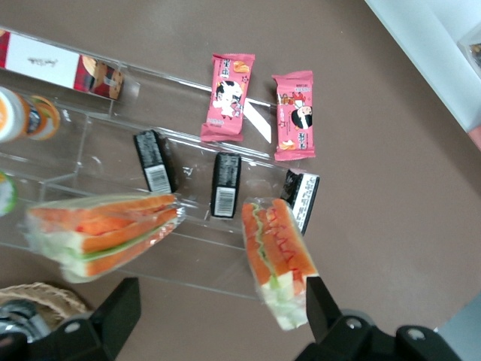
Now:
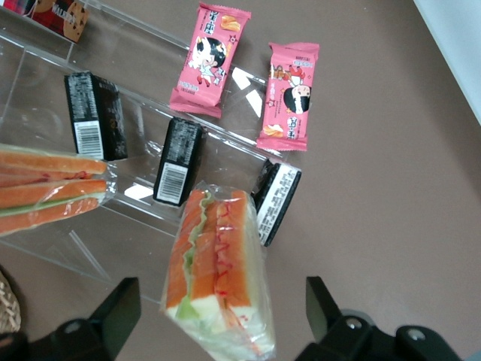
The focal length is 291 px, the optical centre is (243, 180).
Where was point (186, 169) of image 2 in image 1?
[233, 189]
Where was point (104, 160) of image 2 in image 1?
[172, 193]
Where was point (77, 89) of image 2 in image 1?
[144, 144]
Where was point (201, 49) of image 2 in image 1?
[221, 91]
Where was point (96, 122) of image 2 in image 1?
[162, 165]
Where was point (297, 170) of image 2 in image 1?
[316, 176]
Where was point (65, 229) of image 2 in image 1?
hidden
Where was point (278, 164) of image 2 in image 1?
[301, 174]
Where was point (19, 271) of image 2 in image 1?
[91, 293]
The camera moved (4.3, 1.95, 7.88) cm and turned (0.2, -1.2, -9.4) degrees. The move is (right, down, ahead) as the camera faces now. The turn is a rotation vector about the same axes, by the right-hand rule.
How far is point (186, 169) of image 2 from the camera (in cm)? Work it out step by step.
Match in image 1: (233, 189)
Lens distortion: small
Without the rotation = (233, 189) rotated by (-0.2, 1.2, 9.4) degrees = (238, 189)
Disparity in x = 238 - 186 = 52 px
Pixels from centre = 238 - 243 = -5 px
Depth = (focal length * move right - pixels from centre * move ahead) / disparity = (291 * 4.3 - (-5) * 7.88) / 52 = (1251.3 - (-39.4)) / 52 = 1290.7 / 52 = 24.8 cm
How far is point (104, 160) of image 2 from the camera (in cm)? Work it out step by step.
Match in image 1: (172, 193)
Lens distortion: small
Without the rotation = (172, 193) rotated by (-0.2, 1.2, 9.4) degrees = (177, 183)
Disparity in x = 177 - 104 = 73 px
Pixels from centre = 177 - 243 = -66 px
Depth = (focal length * move right - pixels from centre * move ahead) / disparity = (291 * 4.3 - (-66) * 7.88) / 73 = (1251.3 - (-520.08)) / 73 = 1771.38 / 73 = 24.3 cm
